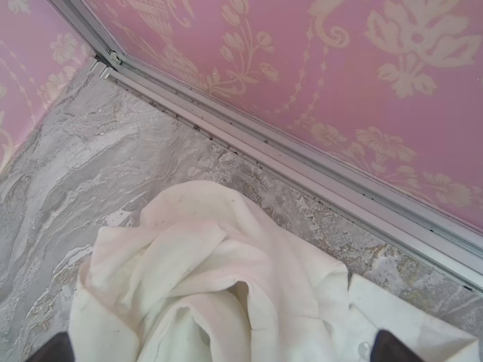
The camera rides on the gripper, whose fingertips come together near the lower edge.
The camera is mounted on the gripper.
[INFO] fingertip-to-cloth at column 221, row 333 distance: 7.1 cm.
